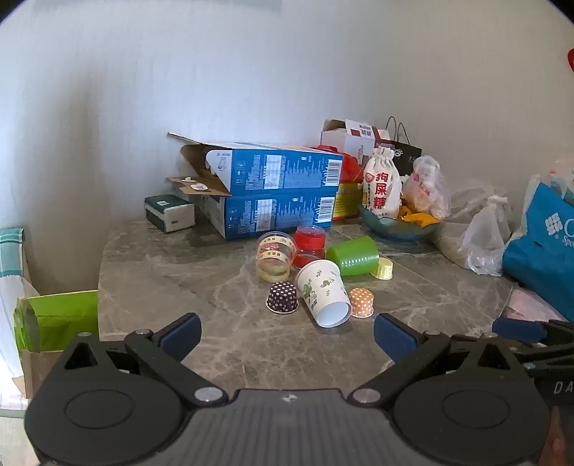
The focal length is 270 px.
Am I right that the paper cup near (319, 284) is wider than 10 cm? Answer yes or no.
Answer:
No
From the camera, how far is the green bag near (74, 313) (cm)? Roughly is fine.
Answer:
35 cm
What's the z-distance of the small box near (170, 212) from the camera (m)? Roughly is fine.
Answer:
0.60 m
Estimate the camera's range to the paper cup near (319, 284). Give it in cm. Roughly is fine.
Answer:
37 cm
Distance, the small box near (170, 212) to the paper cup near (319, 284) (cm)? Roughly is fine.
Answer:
43 cm
